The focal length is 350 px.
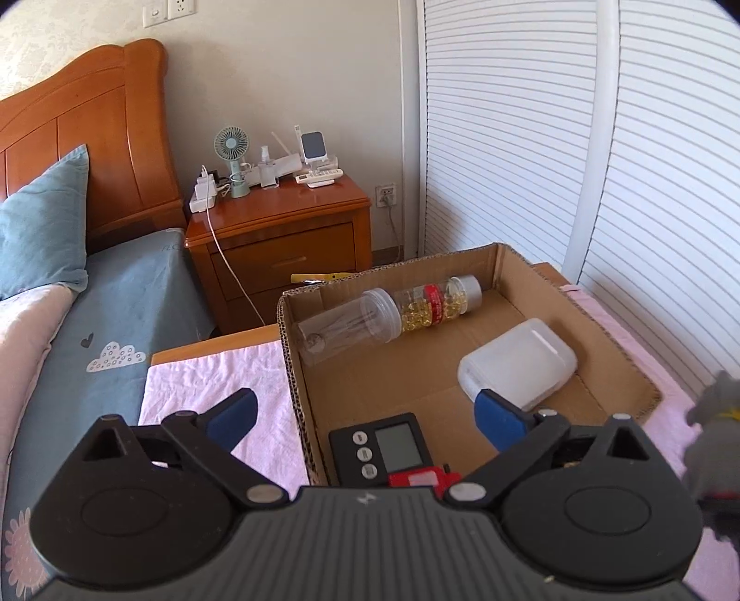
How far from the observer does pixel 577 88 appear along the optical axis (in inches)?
18.06

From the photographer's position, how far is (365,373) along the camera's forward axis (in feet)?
1.032

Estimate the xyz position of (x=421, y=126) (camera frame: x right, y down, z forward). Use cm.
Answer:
(19.9, -66.1, 111.1)

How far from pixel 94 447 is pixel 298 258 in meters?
0.840

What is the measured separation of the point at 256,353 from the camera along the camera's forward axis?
0.354 meters

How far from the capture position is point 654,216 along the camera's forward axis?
39.4 cm

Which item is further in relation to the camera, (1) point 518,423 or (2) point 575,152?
(2) point 575,152

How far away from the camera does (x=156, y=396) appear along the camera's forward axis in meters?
0.312

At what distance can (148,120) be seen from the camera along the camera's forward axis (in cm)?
69.4

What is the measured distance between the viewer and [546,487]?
0.056 metres

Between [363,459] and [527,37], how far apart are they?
82.7 centimetres

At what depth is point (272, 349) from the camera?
359 mm

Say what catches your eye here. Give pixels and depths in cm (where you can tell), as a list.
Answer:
- clear capsule bottle [440,300]
- translucent white squarish plastic container [518,363]: 24.7 cm
- small red plastic block [423,476]: 20.4 cm
- black rectangular digital timer [382,448]: 23.8 cm
- pink cloth [218,384]: 32.4 cm
- clear cylindrical plastic jar [349,325]

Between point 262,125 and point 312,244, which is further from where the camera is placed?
point 262,125

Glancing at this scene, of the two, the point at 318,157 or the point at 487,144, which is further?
the point at 318,157

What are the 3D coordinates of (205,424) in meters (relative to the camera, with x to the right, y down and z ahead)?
(-0.050, 0.035, 0.095)

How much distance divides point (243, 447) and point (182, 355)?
0.504 ft

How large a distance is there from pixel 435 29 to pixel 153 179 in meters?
0.959
